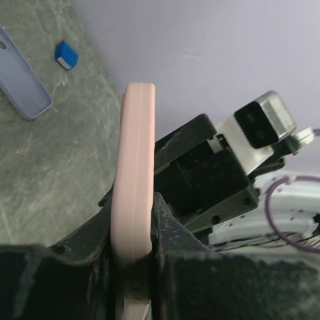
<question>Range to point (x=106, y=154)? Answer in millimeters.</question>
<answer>The camera is 610 millimeters from point (x=106, y=154).</answer>
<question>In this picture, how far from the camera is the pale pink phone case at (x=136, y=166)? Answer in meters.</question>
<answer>Roughly 0.097 meters from the viewpoint.</answer>
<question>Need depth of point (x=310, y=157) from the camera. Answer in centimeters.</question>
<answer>Its depth is about 77.1 centimeters.</answer>
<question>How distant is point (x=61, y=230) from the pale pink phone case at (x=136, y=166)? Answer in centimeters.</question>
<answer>Approximately 38.1 centimeters.</answer>
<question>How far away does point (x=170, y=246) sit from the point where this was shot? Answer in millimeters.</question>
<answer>Its depth is about 79 millimeters.</answer>
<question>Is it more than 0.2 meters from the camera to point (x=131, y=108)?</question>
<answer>No</answer>
